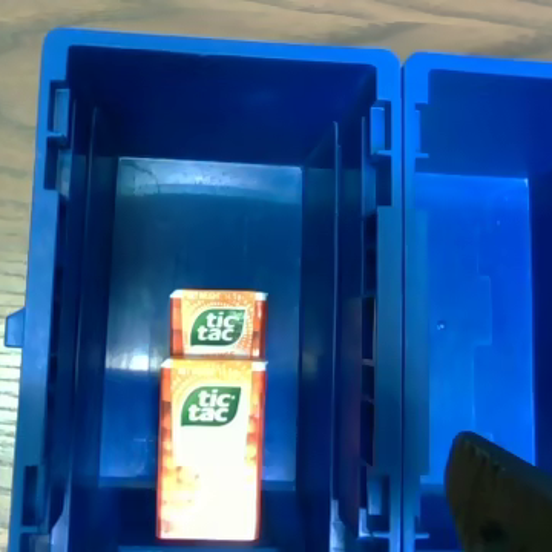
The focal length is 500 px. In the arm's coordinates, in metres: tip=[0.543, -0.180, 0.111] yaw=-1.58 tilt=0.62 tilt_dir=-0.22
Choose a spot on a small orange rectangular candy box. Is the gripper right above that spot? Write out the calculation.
Small orange rectangular candy box: at (210, 439)
Spot straight below the gripper: (194, 418)
Gap right in the image: about 0.005 m
Gap up in the image: about -0.007 m
Image right, in the arm's axes = (cos(yaw), sin(yaw)) = (cos(-1.58), sin(-1.58)) = (-0.009, -1.000)
Image up, in the arm's axes = (-sin(yaw), cos(yaw)) = (1.000, -0.009)
Move = gap right * image right + gap up * image up = 0.005 * (-0.009, -1.000) + (-0.007) * (1.000, -0.009) = (-0.007, -0.005) m
New position = tip + move = (0.543, -0.180) + (-0.007, -0.005) = (0.536, -0.185) m
Distance to move = sqrt((-0.007)^2 + (-0.005)^2) = 0.009 m
Lined up (within 0.02 m)? 0.009 < 0.02, so yes
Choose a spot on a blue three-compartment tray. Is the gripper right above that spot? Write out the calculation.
Blue three-compartment tray: at (453, 200)
Spot straight below the gripper: (194, 418)
Gap right in the image: about 0.111 m
Gap up in the image: about 0.086 m
Image right, in the arm's axes = (cos(yaw), sin(yaw)) = (cos(-1.58), sin(-1.58)) = (-0.009, -1.000)
Image up, in the arm's axes = (-sin(yaw), cos(yaw)) = (1.000, -0.009)
Move = gap right * image right + gap up * image up = 0.111 * (-0.009, -1.000) + 0.086 * (1.000, -0.009) = (0.085, -0.112) m
New position = tip + move = (0.543, -0.180) + (0.085, -0.112) = (0.628, -0.292) m
Distance to move = sqrt(0.085^2 + (-0.112)^2) = 0.141 m
Lined up (within 0.02 m)? 0.141 >= 0.02, so no
